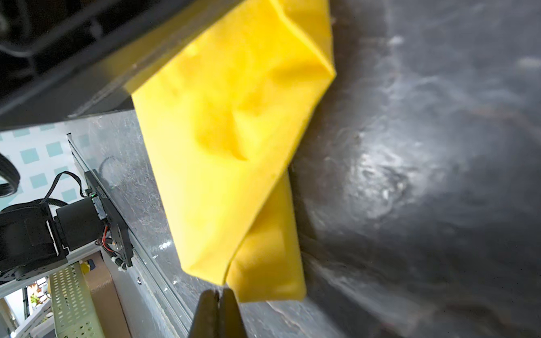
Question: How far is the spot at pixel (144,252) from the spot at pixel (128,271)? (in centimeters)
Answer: Straight line: 14.4 centimeters.

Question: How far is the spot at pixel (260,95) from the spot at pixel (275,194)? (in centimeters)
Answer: Straight line: 2.8 centimeters.

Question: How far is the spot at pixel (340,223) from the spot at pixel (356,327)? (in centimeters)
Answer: Straight line: 3.1 centimeters.

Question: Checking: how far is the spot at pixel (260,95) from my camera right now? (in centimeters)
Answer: 6.6 centimeters from the camera.

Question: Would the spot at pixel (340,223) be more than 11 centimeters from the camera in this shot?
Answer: No

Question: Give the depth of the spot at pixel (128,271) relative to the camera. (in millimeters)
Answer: It's about 390 millimeters away.

